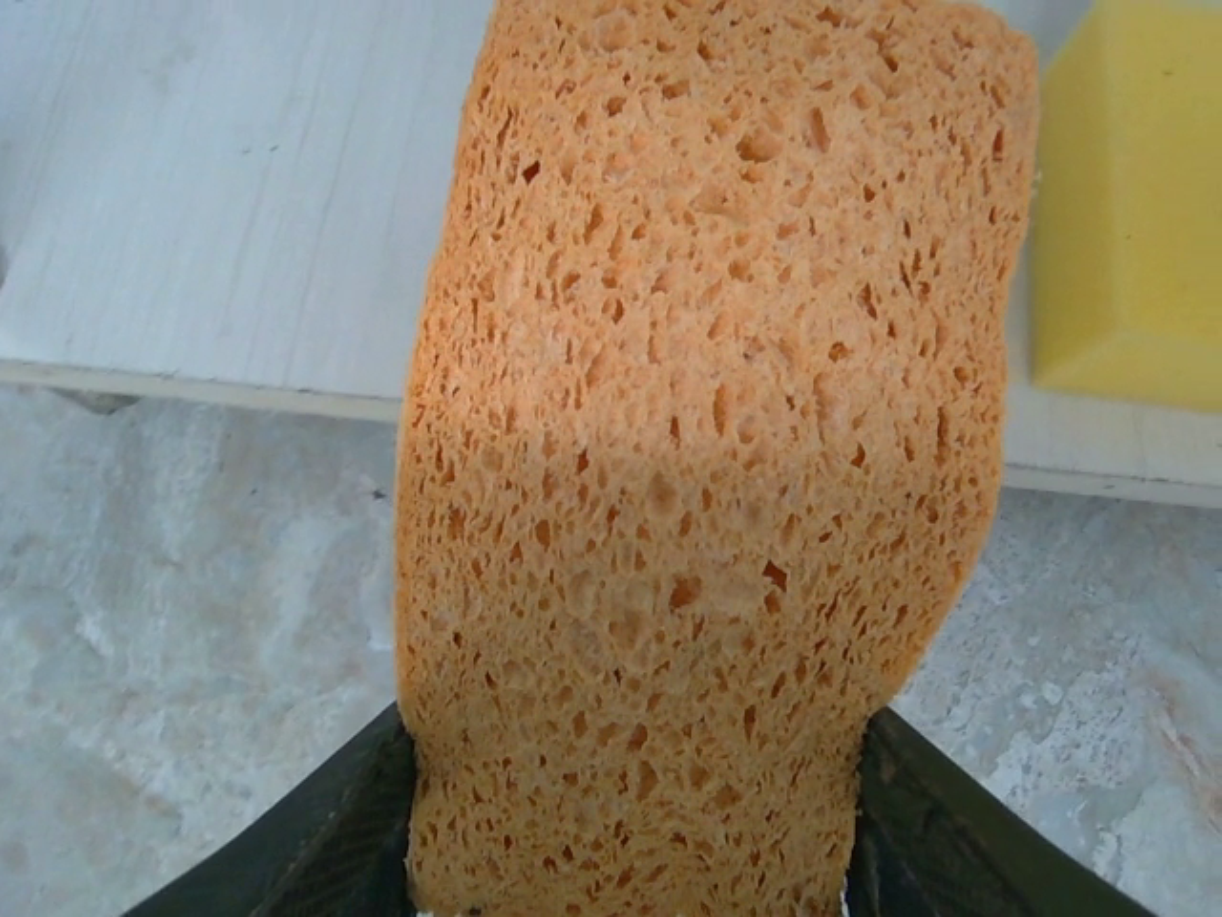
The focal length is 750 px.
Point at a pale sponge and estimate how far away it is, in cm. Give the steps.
Pixel: (701, 440)
Endpoints: (401, 427), (998, 491)
Size in pixels = sqrt((998 - 401)^2 + (491 - 427)^2) = 600 px
Real size ≈ 6.3 cm
Depth = focal length * real size / size in pixels = 750 * 6.3 / 600 = 7.9 cm
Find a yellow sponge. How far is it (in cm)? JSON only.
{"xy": [1127, 234], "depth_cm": 14.9}
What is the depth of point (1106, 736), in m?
0.21
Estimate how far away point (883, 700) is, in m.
0.08
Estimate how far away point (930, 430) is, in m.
0.08
